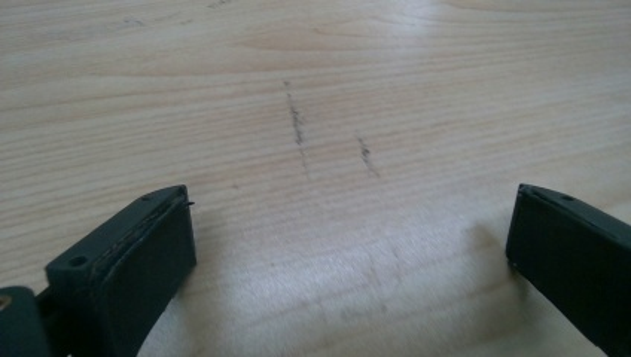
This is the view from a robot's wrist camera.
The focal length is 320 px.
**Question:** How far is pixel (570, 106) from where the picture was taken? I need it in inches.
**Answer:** 4.7 in

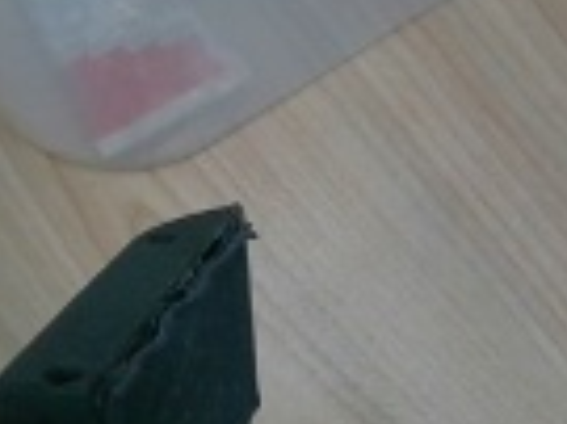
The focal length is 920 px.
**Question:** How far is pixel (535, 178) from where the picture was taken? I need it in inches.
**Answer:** 8.3 in

